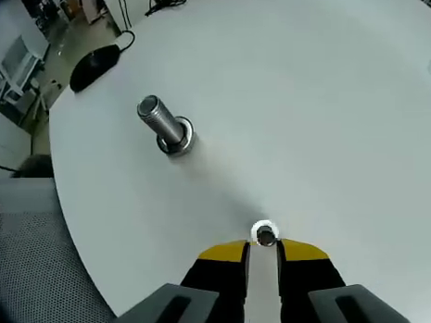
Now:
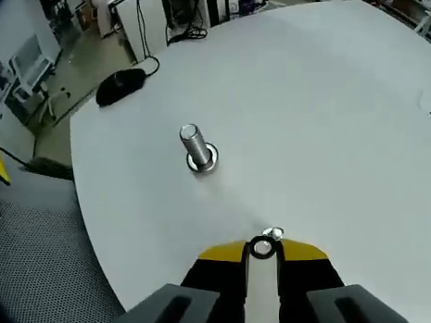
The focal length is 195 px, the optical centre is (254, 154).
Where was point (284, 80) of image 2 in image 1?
[274, 39]
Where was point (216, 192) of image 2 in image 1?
[195, 176]
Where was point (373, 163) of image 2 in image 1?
[384, 134]
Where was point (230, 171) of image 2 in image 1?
[210, 149]
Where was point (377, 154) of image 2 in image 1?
[387, 123]
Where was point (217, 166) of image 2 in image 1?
[193, 144]
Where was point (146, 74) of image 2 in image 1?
[121, 49]
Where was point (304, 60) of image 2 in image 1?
[297, 18]
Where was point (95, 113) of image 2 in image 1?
[71, 100]
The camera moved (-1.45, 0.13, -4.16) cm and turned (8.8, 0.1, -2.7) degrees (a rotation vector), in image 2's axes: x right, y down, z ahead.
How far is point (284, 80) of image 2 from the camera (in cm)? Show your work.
Same point in image 1: (274, 39)
Lens distortion: too large to triangulate
Depth by eye ≈ 29.1 cm
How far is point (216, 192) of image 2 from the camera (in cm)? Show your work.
Same point in image 1: (195, 176)
Lens distortion: small
Corrected for the turn = (195, 176) rotated by (-8.8, -0.1, 2.7) degrees = (191, 204)
Disparity in x = 191 − 216 = -25 px
Pixels from centre = 191 − 254 = -63 px
Depth = (focal length × move right − pixels from centre × move ahead) / disparity = (195 × (-1.45) − (-63) × (-4.16)) / (-25) = (-282.75 − 262.08) / (-25) = -544.83 / (-25) = 21.8 cm
